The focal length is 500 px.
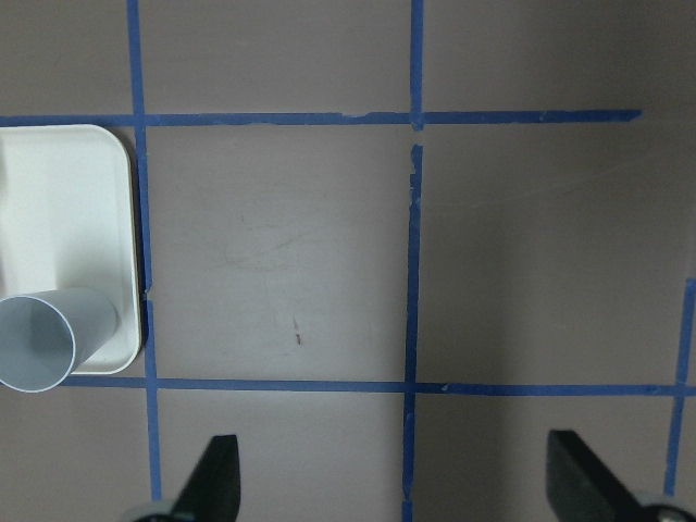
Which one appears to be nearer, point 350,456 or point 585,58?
point 585,58

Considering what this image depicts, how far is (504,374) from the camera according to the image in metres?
0.456

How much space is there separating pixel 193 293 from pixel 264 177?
12.4 centimetres

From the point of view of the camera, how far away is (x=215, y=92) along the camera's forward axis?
43.1 cm

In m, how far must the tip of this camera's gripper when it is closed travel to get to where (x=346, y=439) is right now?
0.330

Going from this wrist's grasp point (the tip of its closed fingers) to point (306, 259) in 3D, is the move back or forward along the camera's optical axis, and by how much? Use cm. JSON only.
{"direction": "forward", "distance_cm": 28.9}

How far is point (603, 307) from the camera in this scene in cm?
44.3

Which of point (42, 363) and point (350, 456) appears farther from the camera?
point (350, 456)

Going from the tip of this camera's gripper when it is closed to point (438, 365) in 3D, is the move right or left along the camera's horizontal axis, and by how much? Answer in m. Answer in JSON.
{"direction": "right", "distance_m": 0.067}

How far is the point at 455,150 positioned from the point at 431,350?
0.178m

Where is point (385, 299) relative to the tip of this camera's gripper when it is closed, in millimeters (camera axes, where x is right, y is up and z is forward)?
(18, 25, 290)

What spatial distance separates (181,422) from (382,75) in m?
0.364

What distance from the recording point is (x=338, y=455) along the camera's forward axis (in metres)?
0.474

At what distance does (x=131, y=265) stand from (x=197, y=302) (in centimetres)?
6.7

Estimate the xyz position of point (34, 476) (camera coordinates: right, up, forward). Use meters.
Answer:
(-0.311, -0.210, 0.492)

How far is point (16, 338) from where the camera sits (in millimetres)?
410

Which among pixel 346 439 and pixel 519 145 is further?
pixel 346 439

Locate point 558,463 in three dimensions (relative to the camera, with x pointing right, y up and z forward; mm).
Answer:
(57, -55, 138)

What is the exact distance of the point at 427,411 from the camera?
1.523ft

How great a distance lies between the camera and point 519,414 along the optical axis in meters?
0.461

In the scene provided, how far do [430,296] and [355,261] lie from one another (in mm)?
74

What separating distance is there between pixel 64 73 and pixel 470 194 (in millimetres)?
365

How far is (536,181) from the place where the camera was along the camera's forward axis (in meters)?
0.429

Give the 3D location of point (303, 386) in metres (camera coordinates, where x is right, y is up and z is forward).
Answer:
(-0.044, -0.114, 0.466)

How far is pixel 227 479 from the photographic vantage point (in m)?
0.132
